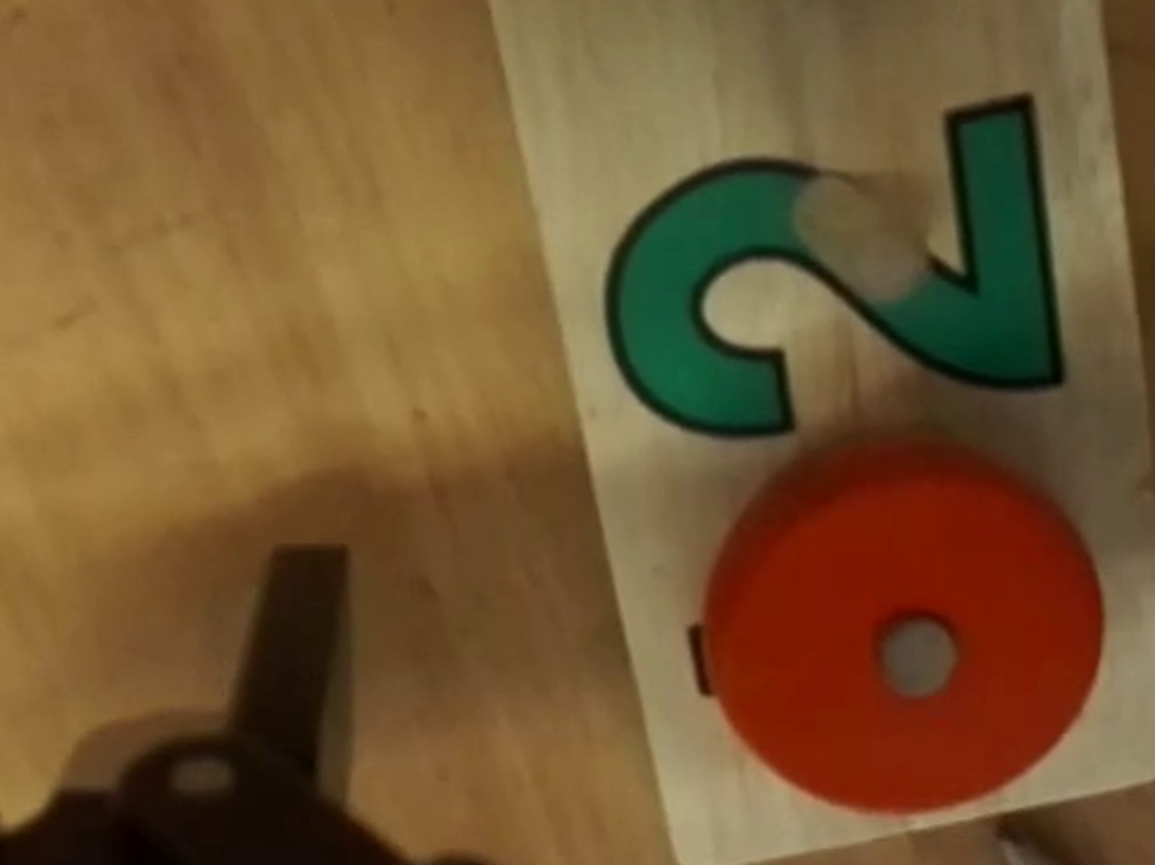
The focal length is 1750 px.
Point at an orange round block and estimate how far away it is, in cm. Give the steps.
Location: (891, 534)
Edge pixels: (737, 524), (1064, 734)
Apparent size = sqrt((1064 - 737)^2 + (734 - 524)^2) = 389 px
True size ≈ 3.7 cm
Distance = focal length * true size / apparent size = 1750 * 3.7 / 389 = 16.6 cm
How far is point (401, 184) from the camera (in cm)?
17.1
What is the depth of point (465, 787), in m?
0.19
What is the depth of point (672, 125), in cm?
15.9
